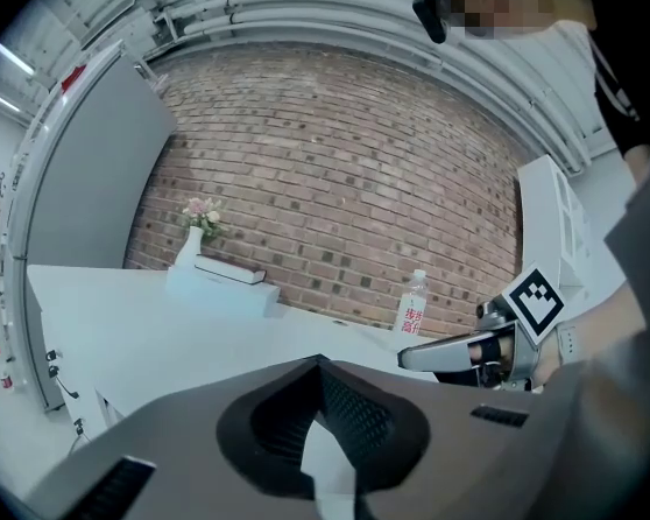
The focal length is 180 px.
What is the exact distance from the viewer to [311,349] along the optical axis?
0.337 m

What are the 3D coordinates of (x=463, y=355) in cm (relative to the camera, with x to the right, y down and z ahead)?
(13.6, 9.2, 13.3)

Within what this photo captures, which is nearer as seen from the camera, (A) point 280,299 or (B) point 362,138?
(A) point 280,299

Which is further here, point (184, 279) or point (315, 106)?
point (315, 106)

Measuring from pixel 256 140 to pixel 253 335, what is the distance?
2.830ft

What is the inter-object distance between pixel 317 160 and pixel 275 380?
33.22 inches

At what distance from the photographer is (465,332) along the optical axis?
0.730 m

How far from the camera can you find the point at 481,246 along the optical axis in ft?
2.527

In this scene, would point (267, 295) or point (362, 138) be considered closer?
point (267, 295)

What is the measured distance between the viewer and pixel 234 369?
0.651 ft

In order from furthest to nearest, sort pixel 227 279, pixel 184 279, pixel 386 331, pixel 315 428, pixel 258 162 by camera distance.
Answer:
pixel 258 162 > pixel 386 331 > pixel 227 279 > pixel 184 279 > pixel 315 428

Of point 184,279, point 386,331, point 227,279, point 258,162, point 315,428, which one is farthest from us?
point 258,162

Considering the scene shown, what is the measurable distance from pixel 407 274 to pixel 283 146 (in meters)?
0.814

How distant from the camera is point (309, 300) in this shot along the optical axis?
69.4cm

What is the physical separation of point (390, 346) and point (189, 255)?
71.3cm

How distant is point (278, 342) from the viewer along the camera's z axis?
0.328 meters

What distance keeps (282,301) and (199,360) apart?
19.70 inches

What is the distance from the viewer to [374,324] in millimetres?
703

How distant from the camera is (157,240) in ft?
2.184

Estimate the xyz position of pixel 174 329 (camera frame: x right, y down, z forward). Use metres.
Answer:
(-0.259, 0.117, 0.232)

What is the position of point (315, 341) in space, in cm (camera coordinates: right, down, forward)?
(-2.3, 18.9, 38.5)

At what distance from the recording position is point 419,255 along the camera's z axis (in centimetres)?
73.9

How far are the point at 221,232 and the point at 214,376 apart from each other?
662mm
